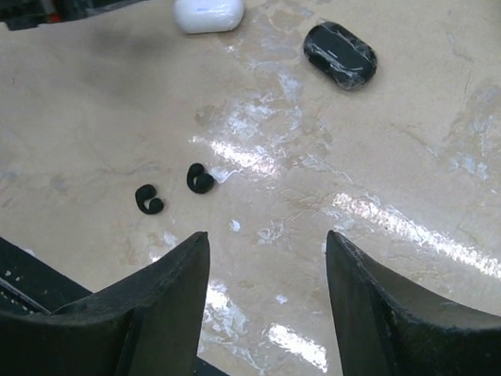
### you're the gripper. is the white egg-shaped charging case near [212, 9] less than 480 millimeters from your fingertips? True or false?
true

